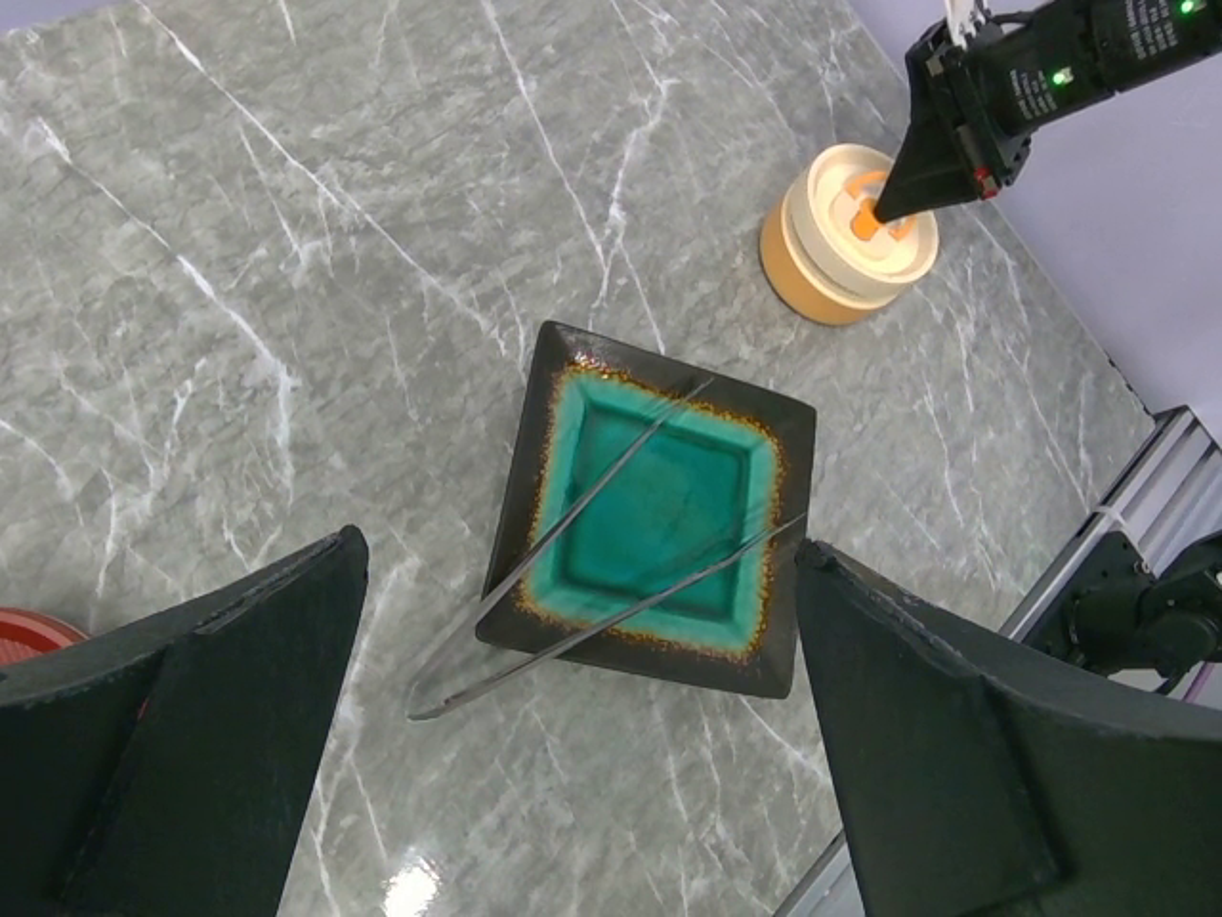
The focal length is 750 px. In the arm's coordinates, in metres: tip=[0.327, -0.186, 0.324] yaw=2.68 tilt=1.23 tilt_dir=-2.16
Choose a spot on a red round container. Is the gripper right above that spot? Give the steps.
Red round container: at (31, 635)
Going straight down, the gripper lands at: (412, 654)
Offset right in the image ~ -0.166 m
Offset up in the image ~ -0.003 m
Image right, in the arm's axes = (cos(yaw), sin(yaw)) = (cos(2.68), sin(2.68)) = (-0.895, 0.445)
Image up, in the arm's axes = (-sin(yaw), cos(yaw)) = (-0.445, -0.895)
Move = offset right * image right + offset up * image up = -0.166 * (-0.895, 0.445) + (-0.003) * (-0.445, -0.895) = (0.150, -0.071) m
Target = tip + move = (0.327, -0.186) + (0.150, -0.071) = (0.477, -0.257) m
Length of the move = sqrt(0.150**2 + (-0.071)**2) = 0.166 m
Lined up (within 0.02 m)? 0.166 >= 0.02, so no
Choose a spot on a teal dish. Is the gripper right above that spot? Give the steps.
Teal dish: at (718, 476)
Going straight down, the gripper lands at: (412, 654)
Offset right in the image ~ 0.192 m
Offset up in the image ~ 0.124 m
Image right, in the arm's axes = (cos(yaw), sin(yaw)) = (cos(2.68), sin(2.68)) = (-0.895, 0.445)
Image up, in the arm's axes = (-sin(yaw), cos(yaw)) = (-0.445, -0.895)
Move = offset right * image right + offset up * image up = 0.192 * (-0.895, 0.445) + 0.124 * (-0.445, -0.895) = (-0.227, -0.026) m
Target = tip + move = (0.327, -0.186) + (-0.227, -0.026) = (0.100, -0.212) m
Length of the move = sqrt((-0.227)**2 + (-0.026)**2) = 0.228 m
Lined up (within 0.02 m)? 0.228 >= 0.02, so no
